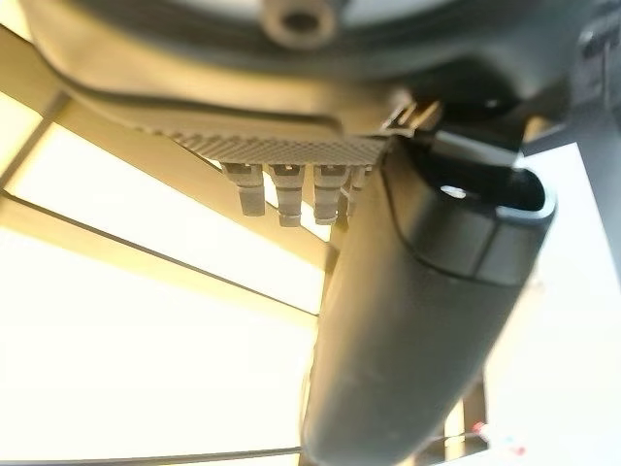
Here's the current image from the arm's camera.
What's the distance between the surface at (380, 381) and the surface at (291, 158)? Round it.
6 centimetres.
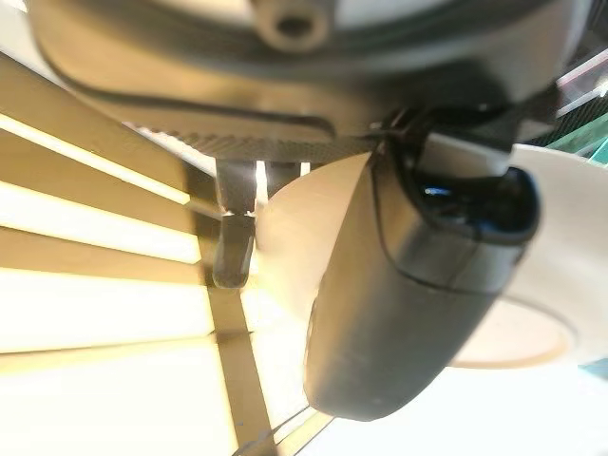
What's the distance between the surface at (366, 402) and the surface at (515, 315)? Round it.
11 centimetres.
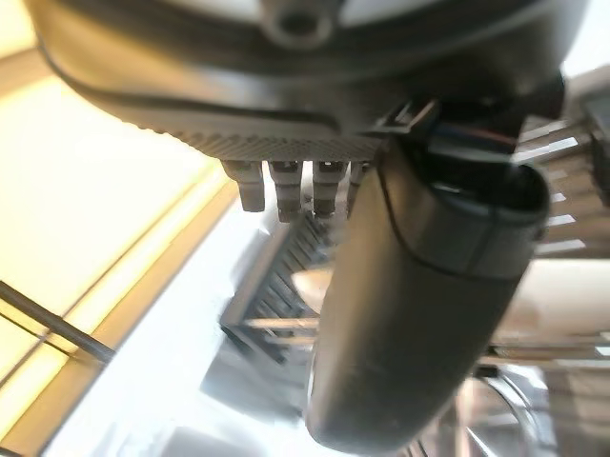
What's the distance between the surface at (418, 380) and the surface at (524, 179)? Round it.
5 centimetres.
